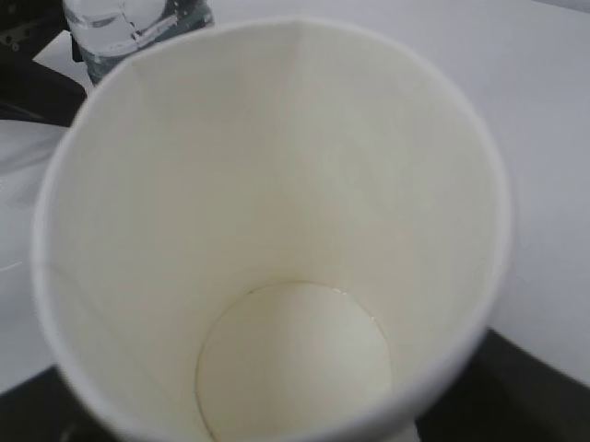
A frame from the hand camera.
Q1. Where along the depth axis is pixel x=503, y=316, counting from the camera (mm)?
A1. 176 mm

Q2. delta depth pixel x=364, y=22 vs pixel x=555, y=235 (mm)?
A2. 221 mm

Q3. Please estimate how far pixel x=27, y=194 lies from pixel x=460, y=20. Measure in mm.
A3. 363 mm

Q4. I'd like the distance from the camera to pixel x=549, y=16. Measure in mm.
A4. 378 mm

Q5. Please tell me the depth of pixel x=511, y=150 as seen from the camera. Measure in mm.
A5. 252 mm

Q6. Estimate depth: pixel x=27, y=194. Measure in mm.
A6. 277 mm

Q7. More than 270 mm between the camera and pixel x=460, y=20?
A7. yes

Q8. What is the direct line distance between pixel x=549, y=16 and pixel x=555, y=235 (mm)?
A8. 263 mm

